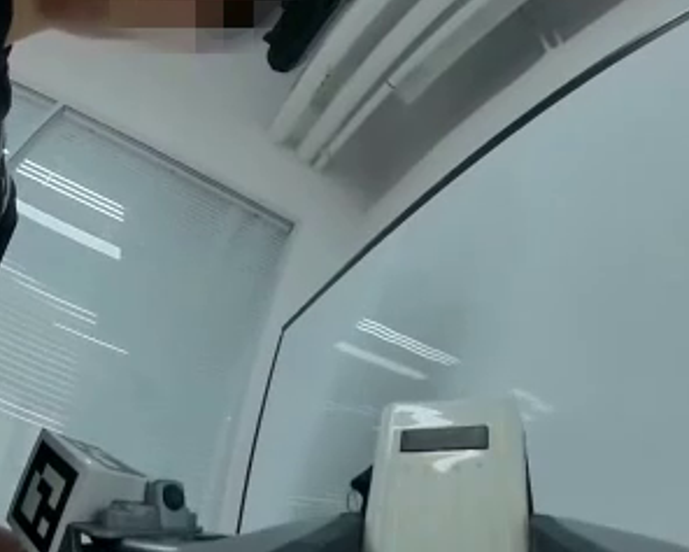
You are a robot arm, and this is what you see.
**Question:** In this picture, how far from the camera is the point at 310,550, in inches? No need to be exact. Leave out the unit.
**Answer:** 3

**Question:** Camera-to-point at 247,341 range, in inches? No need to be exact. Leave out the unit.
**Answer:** 52

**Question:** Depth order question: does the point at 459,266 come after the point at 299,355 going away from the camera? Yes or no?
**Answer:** No

